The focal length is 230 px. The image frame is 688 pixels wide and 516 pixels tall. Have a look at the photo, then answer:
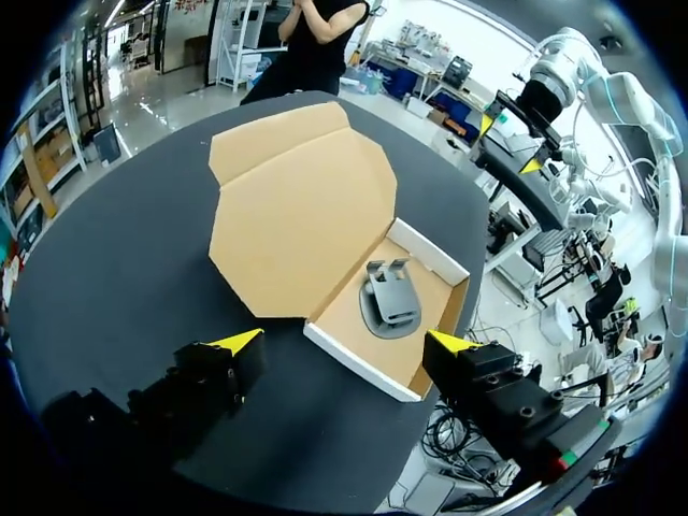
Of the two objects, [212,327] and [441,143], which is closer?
[212,327]

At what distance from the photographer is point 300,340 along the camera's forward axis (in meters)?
0.227

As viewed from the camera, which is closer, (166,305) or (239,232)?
(239,232)

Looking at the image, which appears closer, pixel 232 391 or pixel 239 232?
pixel 232 391

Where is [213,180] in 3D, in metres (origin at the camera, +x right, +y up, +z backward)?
(-0.212, 0.117, -0.307)

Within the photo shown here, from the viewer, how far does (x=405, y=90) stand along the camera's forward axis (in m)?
3.342

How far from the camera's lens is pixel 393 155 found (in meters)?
0.502

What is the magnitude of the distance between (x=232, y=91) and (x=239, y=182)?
307.8cm

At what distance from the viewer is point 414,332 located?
0.266m

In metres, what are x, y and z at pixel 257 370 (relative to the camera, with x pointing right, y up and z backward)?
(-0.041, -0.055, -0.090)

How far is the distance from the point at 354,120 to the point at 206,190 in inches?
17.60

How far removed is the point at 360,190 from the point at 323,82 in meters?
1.034

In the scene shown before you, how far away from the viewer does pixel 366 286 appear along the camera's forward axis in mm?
277

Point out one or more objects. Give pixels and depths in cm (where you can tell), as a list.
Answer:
- tray [355, 356]
- stand [389, 302]: 25.9 cm

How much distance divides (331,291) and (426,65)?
4.549 m

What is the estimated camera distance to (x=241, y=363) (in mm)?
79

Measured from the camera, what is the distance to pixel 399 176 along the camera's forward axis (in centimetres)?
45.2

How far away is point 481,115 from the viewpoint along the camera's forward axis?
3.067 meters
